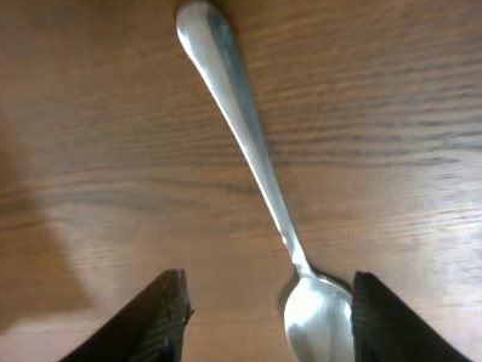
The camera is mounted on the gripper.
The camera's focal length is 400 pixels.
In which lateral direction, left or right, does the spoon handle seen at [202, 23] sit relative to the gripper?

Left.

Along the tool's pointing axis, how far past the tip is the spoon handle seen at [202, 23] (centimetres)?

7.2 centimeters.

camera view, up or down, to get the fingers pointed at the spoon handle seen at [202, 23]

Up.

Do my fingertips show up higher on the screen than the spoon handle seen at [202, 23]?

No.

